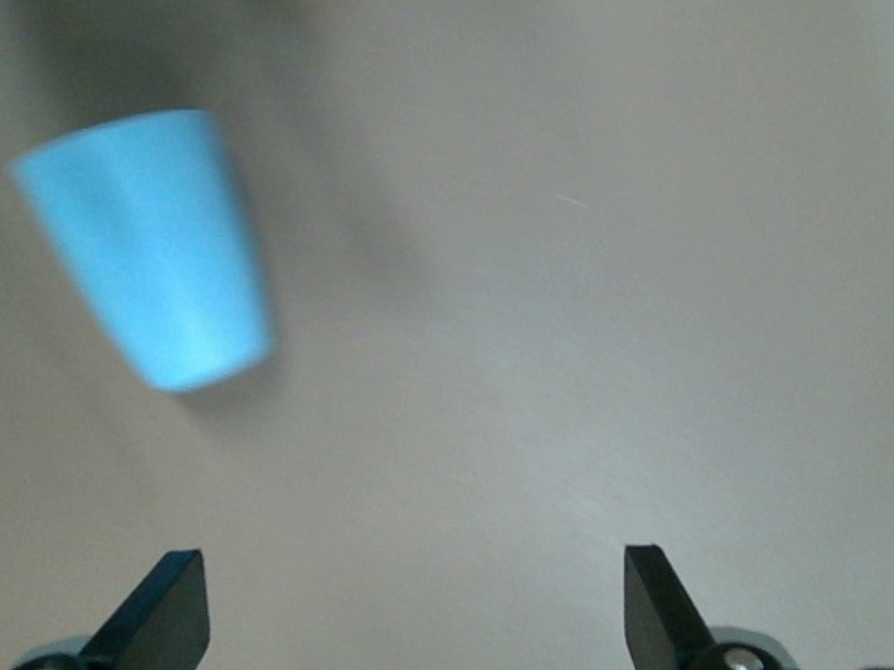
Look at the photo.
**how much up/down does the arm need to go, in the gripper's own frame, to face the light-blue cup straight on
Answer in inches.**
Moving 3.4 inches up aligns it.

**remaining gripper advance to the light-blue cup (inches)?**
That'd be 5.0 inches.

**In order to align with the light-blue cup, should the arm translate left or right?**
Should be left.

